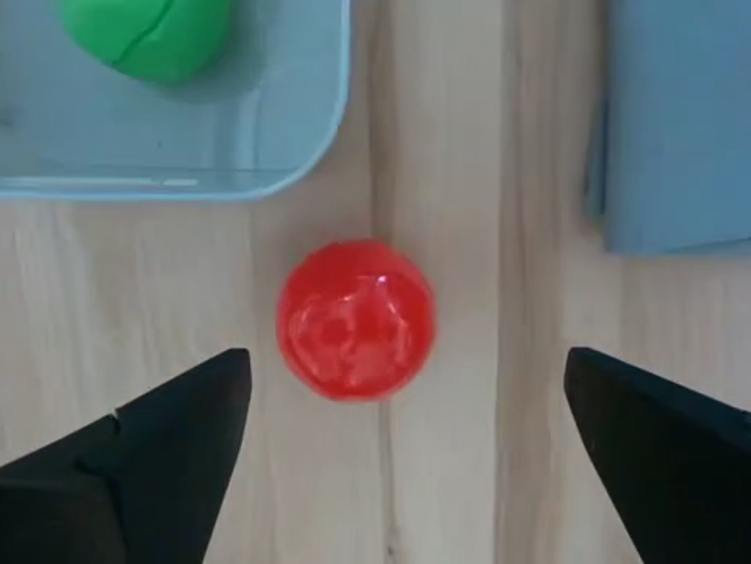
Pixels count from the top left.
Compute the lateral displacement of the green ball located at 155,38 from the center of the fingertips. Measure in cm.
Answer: 7.0 cm left.
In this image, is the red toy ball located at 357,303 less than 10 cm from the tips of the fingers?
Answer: Yes.
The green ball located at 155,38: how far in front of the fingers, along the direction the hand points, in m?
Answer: 0.060 m.
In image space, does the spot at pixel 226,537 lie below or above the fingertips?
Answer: Below.
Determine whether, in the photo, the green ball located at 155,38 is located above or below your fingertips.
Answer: Above.
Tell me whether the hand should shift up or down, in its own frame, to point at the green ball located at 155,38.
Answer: Up.
